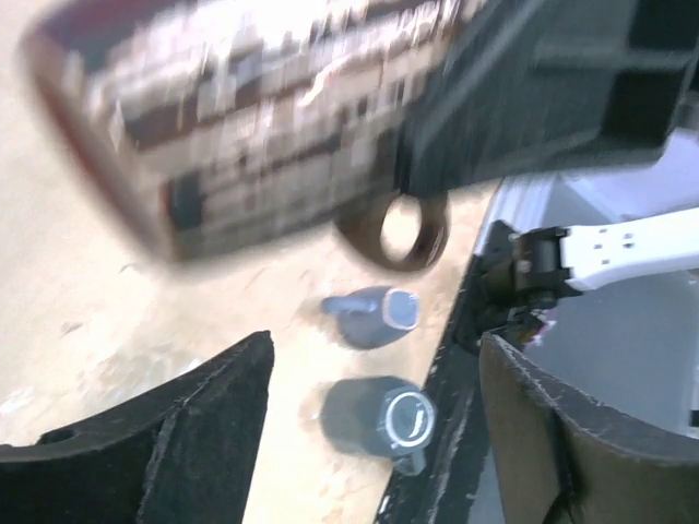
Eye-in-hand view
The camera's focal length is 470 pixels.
What's the 3D distance the surface at (457, 68) to the surface at (67, 251)? about 45.6 cm
At what distance from the camera does the surface at (457, 68) appear? about 7.2 cm
In this picture, how far from the camera is the surface at (81, 221)? about 45.3 cm
What's the camera's distance to the surface at (67, 251)? about 44.3 cm
Looking at this photo, what's the depth of the surface at (116, 152)? about 6.9 cm
Could you estimate how far the surface at (212, 419) is from the camera? about 10.7 cm
how far the surface at (116, 152) from the surface at (300, 94) about 2.7 cm
